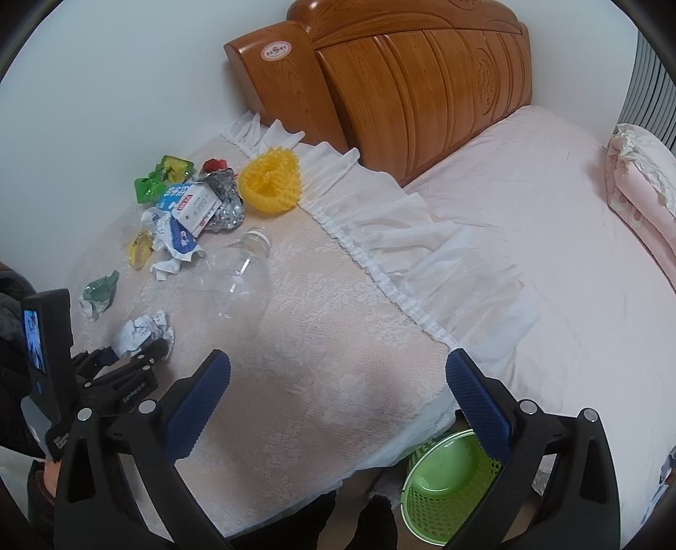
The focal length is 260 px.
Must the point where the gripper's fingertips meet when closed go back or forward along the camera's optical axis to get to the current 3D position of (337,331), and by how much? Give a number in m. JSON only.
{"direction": "forward", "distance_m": 0.084}

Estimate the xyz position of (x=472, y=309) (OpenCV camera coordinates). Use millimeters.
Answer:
(111, 25, 193)

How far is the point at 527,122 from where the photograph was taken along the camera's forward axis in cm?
80.1

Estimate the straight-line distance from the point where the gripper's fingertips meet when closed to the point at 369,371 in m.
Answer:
0.08

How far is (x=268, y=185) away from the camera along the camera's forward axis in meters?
0.27

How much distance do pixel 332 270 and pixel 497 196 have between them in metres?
0.65

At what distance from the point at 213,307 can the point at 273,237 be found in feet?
0.33

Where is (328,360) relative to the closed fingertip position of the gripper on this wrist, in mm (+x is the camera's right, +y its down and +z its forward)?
(-8, 29, 74)

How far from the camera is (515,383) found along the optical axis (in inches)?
16.39

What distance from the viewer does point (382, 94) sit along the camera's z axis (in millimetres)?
450

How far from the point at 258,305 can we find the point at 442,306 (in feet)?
0.55

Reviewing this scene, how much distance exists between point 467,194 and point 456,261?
561 mm

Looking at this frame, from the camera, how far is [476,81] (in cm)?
56.6

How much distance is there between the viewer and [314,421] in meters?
0.18

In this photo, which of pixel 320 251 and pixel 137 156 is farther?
pixel 137 156

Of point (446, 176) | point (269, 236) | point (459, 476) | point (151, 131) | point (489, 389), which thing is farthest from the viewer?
point (446, 176)

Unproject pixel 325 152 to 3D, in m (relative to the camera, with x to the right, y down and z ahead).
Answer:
(-0.015, -0.172, 0.328)

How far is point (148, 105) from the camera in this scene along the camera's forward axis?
1.016 ft

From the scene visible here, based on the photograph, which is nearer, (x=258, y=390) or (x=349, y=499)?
(x=258, y=390)

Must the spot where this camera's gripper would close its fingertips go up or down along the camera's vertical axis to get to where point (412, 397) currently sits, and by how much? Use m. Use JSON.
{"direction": "down", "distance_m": 0.053}

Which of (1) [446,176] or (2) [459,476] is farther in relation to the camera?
(1) [446,176]

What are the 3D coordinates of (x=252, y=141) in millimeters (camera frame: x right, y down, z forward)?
(-149, -241, 395)

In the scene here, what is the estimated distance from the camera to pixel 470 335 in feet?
0.61

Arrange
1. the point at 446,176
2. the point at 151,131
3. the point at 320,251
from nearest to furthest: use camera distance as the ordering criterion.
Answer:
the point at 320,251, the point at 151,131, the point at 446,176

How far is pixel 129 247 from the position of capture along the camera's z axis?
0.30m

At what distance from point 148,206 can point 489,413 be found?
0.55m

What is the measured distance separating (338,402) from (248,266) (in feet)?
0.54
